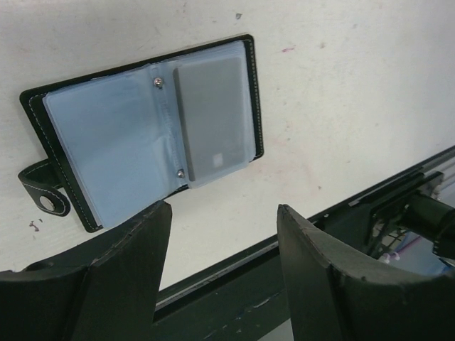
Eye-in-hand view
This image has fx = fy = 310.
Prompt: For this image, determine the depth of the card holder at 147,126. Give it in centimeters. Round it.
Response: approx. 21 cm

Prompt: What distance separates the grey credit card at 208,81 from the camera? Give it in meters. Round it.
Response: approx. 0.22 m

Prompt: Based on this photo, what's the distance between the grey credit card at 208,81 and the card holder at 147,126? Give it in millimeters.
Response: approx. 53 mm

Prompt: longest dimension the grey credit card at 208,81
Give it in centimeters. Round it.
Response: approx. 8 cm

